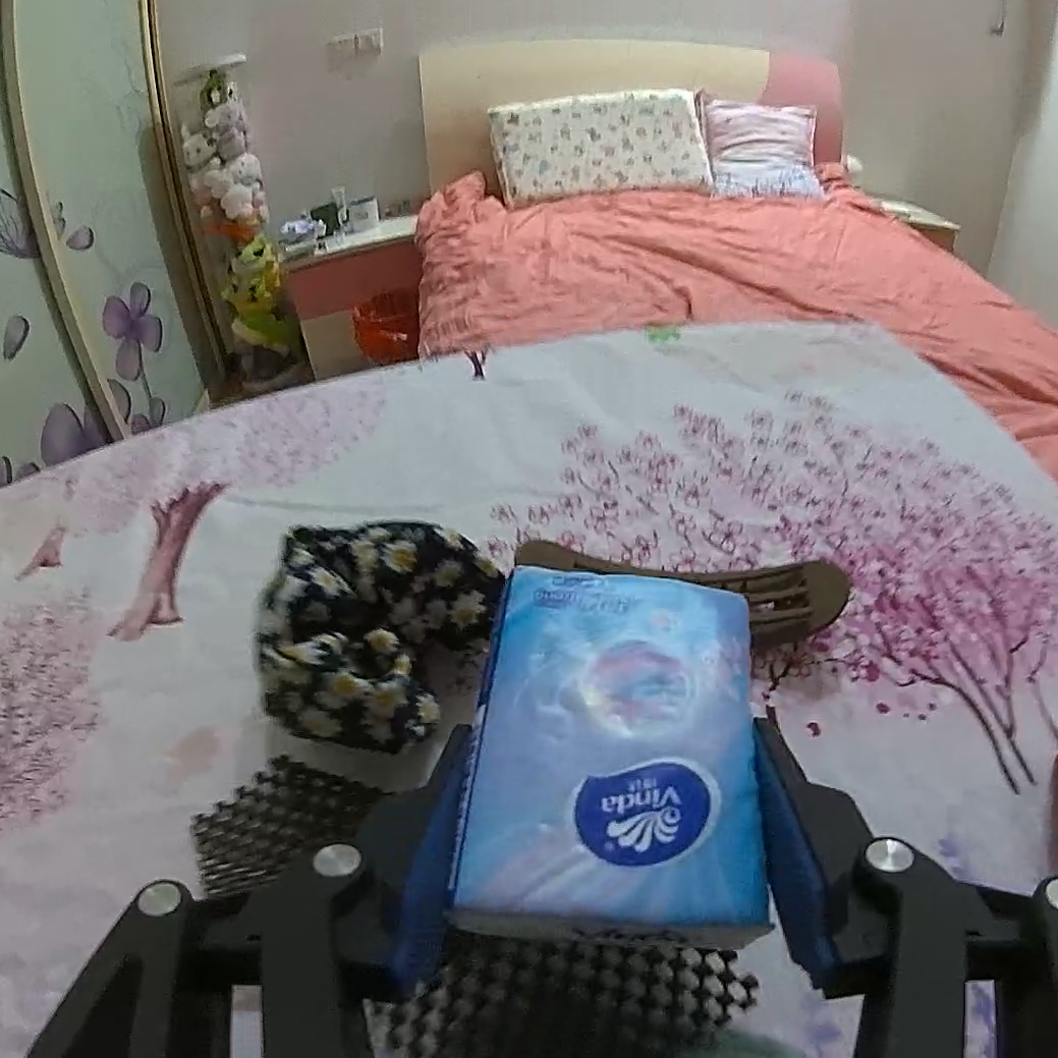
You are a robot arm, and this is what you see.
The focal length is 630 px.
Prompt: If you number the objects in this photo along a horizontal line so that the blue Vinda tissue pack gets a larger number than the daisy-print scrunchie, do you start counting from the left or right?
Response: left

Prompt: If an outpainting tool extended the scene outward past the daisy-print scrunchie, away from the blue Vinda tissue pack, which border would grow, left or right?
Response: left

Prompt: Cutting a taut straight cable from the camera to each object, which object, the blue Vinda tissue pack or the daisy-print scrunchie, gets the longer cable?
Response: the daisy-print scrunchie

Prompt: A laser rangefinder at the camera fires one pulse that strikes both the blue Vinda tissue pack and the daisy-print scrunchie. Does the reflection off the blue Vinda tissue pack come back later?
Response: no

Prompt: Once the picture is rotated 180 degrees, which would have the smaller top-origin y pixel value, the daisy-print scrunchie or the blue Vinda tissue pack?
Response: the blue Vinda tissue pack

